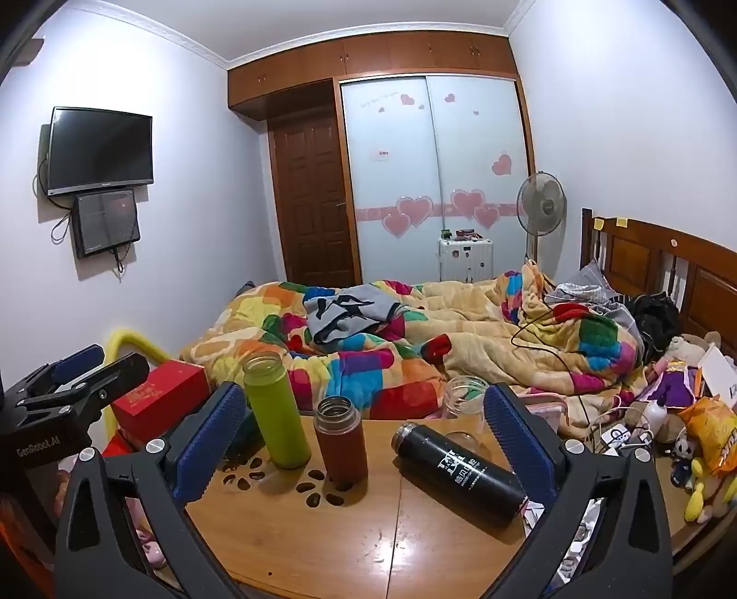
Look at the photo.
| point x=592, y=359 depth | 58.8 cm |
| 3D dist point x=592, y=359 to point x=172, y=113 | 251.6 cm |
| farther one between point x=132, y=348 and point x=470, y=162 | Point x=470, y=162 |
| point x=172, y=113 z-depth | 127.5 cm |
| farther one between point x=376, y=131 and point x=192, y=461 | Point x=376, y=131 |
